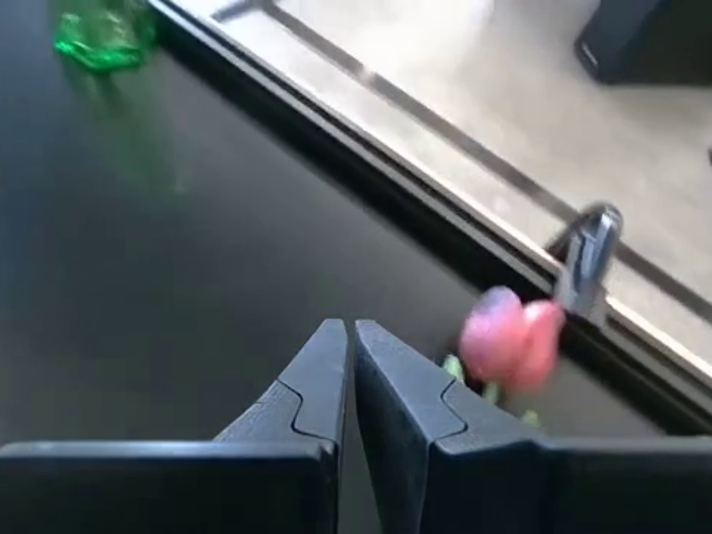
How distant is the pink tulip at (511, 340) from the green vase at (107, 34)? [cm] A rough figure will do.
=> About 29 centimeters
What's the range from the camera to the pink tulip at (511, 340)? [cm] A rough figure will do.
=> About 21 centimeters
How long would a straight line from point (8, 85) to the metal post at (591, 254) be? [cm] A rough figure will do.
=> About 35 centimeters
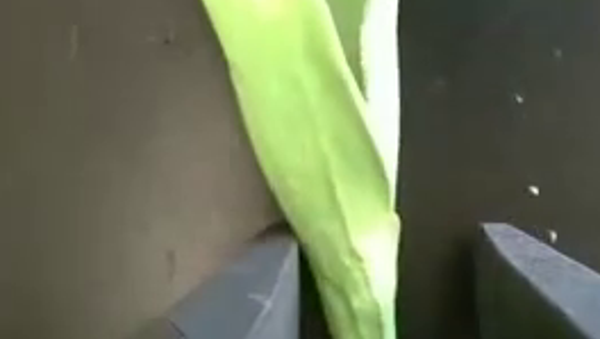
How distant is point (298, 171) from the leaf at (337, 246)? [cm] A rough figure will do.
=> About 1 centimeter
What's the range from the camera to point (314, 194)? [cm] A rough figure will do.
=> About 10 centimeters
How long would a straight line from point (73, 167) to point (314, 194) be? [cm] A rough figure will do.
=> About 3 centimeters
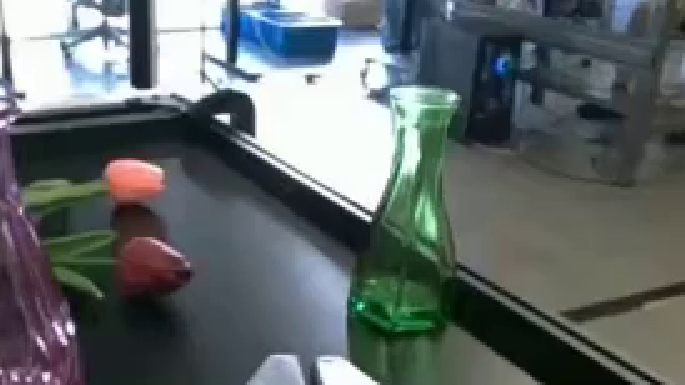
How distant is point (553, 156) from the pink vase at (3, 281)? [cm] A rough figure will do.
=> About 333 centimeters
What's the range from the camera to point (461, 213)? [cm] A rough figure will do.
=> About 293 centimeters
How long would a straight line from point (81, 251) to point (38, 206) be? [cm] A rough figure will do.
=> About 6 centimeters
